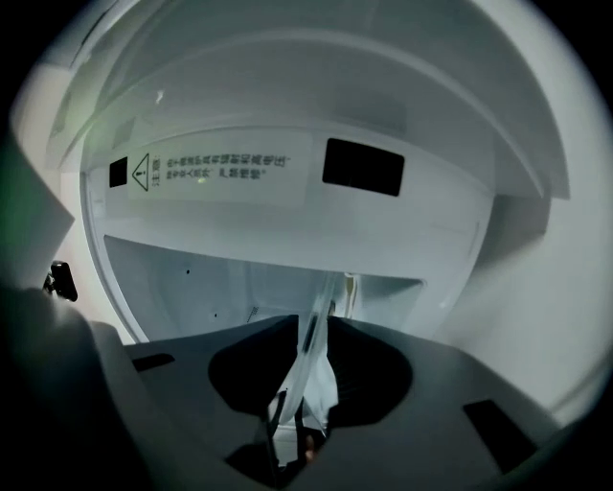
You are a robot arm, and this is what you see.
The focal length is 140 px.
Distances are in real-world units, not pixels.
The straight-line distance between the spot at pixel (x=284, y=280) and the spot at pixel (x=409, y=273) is thirty-two centimetres.
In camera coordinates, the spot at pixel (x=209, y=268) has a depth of twenty centimetres.
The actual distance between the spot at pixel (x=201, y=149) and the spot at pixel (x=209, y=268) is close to twenty-two centimetres.
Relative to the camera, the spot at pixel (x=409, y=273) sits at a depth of four centimetres.
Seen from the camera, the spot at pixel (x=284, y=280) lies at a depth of thirty-four centimetres.
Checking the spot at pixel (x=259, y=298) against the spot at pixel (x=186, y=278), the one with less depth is the spot at pixel (x=186, y=278).
